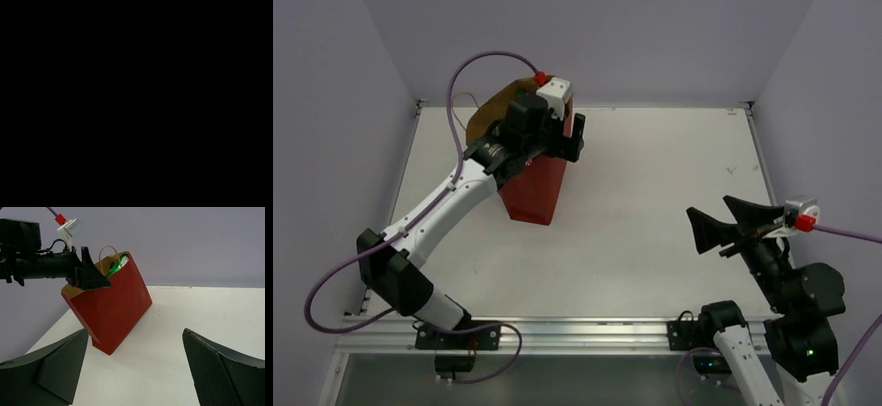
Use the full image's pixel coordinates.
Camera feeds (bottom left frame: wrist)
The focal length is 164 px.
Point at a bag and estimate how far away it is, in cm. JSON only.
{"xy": [112, 307], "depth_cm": 56.3}
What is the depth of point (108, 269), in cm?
64.4
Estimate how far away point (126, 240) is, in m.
0.800
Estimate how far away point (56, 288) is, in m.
0.917
